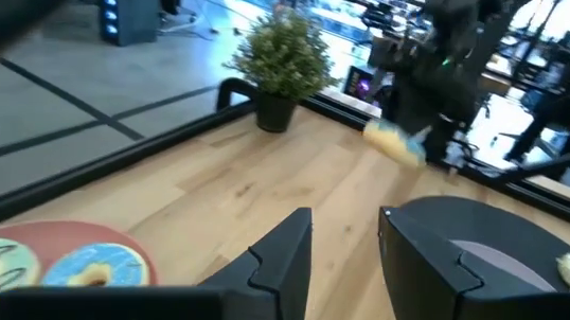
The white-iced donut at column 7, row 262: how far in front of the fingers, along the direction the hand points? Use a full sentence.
Along where the gripper points, the separation between its tips and the white-iced donut at column 7, row 262 is 13.5 cm.
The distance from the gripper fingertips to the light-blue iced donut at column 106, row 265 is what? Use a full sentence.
The light-blue iced donut at column 106, row 265 is located 27.8 cm from the end effector's fingertips.
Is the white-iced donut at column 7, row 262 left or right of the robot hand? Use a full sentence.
With the gripper as reference, the white-iced donut at column 7, row 262 sits to the left.
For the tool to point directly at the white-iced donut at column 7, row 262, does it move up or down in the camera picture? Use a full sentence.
To point straight at the white-iced donut at column 7, row 262, the robot's hand shifts in its camera picture down.
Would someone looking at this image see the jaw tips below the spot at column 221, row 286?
No.
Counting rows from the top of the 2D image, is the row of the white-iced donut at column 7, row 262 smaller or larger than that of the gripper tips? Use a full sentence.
The row number is larger for the white-iced donut at column 7, row 262.
